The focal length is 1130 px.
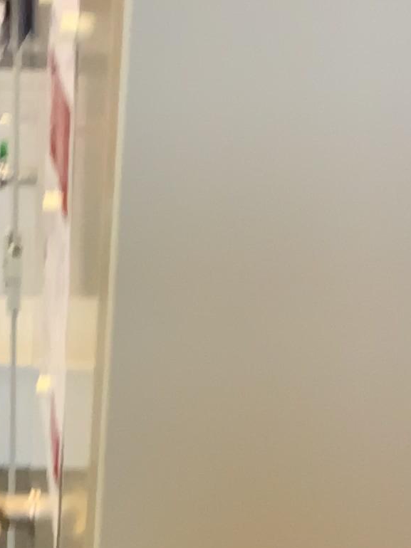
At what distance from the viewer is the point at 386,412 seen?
0.44 m

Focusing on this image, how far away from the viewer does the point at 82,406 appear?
517mm

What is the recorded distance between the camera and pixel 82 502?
528 mm

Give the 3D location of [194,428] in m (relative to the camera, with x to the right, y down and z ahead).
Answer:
(0.00, 0.06, 0.43)

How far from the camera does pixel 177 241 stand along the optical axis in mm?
409

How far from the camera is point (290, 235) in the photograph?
1.35 feet

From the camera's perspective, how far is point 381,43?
39 cm

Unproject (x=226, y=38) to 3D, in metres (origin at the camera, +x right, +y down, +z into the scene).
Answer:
(0.01, -0.08, 0.38)

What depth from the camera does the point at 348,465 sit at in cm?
45

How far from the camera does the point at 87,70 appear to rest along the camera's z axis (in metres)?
0.52

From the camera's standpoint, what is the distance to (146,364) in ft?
1.39
